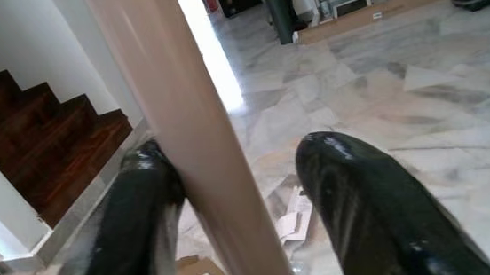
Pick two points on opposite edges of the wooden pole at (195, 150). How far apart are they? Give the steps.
Actual size ≈ 1.7 cm
Opposite edges: (172, 162), (234, 131)
Size in the image = √((234 − 172)² + (162 − 131)²) = 69 px
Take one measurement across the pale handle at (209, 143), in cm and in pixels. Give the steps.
Actual size ≈ 1.7 cm
Opposite edges: (172, 162), (234, 131)
Size in the image = √((234 − 172)² + (162 − 131)²) = 69 px
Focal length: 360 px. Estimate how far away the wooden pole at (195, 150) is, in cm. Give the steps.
Depth = focal length × actual size / size in the image = 360 × 1.7 / 69 = 8.9 cm
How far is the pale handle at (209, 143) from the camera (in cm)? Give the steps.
Depth = focal length × actual size / size in the image = 360 × 1.7 / 69 = 8.9 cm
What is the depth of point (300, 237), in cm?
103.8
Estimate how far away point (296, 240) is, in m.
1.043
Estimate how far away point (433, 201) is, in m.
0.074
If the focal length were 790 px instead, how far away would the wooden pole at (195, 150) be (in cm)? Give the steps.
Depth = focal length × actual size / size in the image = 790 × 1.7 / 69 = 19.5 cm
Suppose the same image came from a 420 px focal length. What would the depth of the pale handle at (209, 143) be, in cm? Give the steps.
Depth = focal length × actual size / size in the image = 420 × 1.7 / 69 = 10.3 cm
